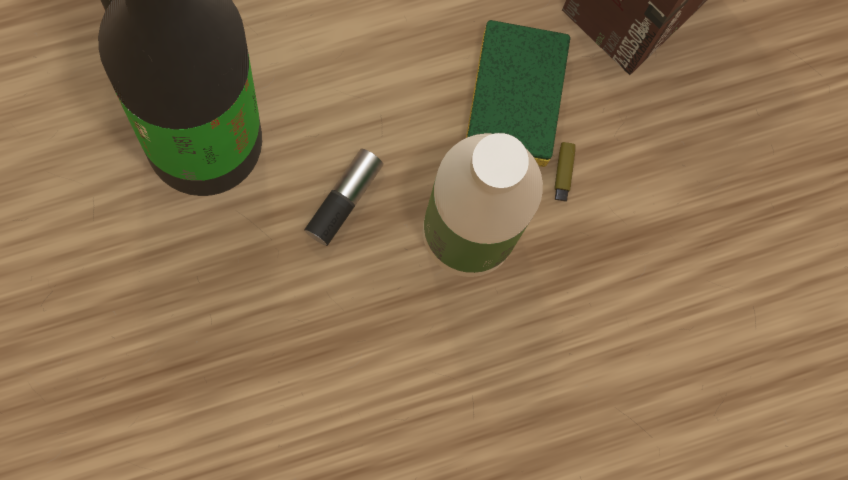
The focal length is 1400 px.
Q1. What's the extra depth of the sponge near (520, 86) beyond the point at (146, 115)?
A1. ~16.6 cm

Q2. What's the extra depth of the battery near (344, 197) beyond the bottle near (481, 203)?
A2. ~12.6 cm

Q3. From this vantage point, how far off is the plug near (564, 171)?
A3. ~91.4 cm

